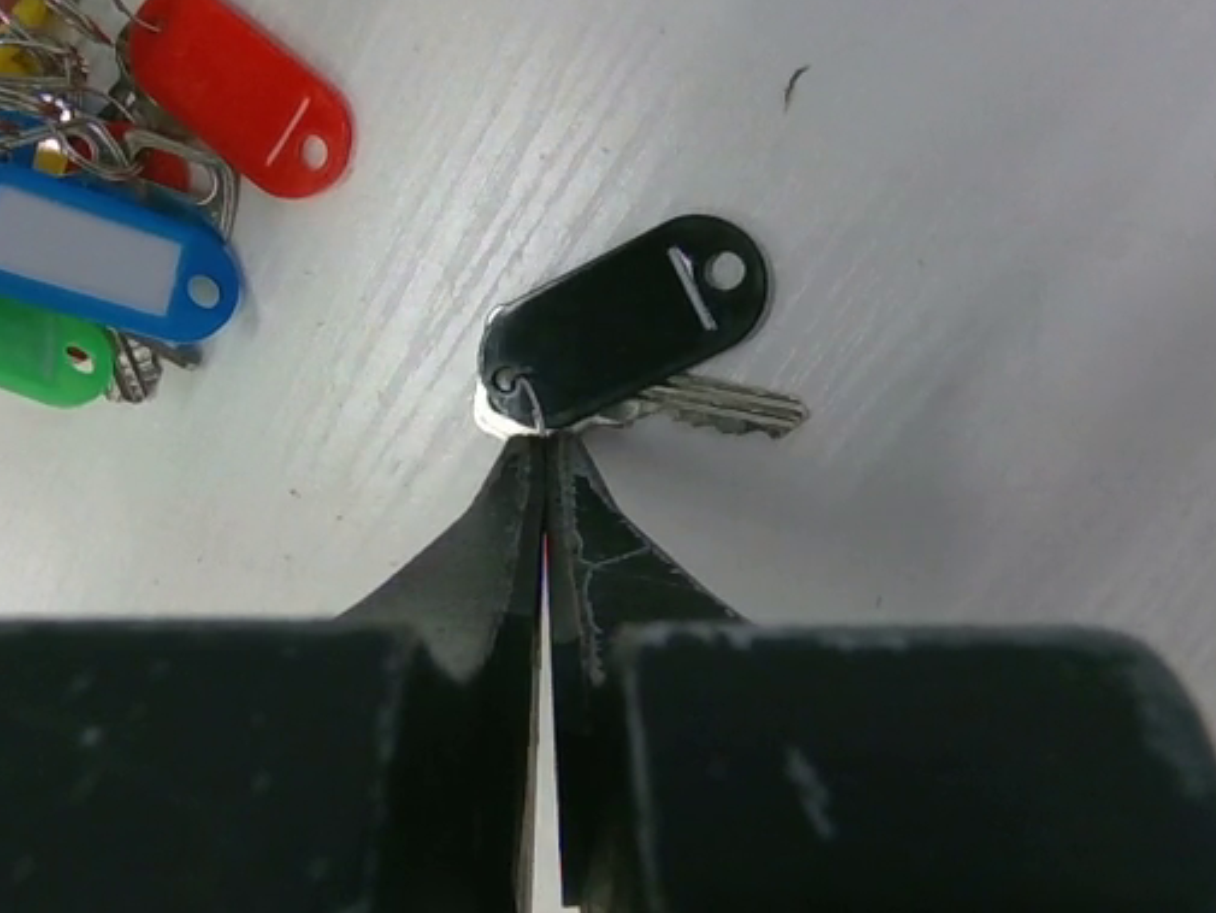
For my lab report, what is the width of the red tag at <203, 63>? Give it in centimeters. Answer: It's about 2.2 centimeters across.
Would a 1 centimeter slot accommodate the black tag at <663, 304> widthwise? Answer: No
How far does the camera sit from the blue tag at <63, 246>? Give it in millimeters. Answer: About 150 millimeters from the camera.
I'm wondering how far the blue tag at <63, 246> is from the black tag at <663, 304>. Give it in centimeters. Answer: It comes to 9.6 centimeters.
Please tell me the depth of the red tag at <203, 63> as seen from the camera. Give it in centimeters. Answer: 16.5 centimeters.
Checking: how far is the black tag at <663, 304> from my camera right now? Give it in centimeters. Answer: Roughly 14.7 centimeters from the viewpoint.
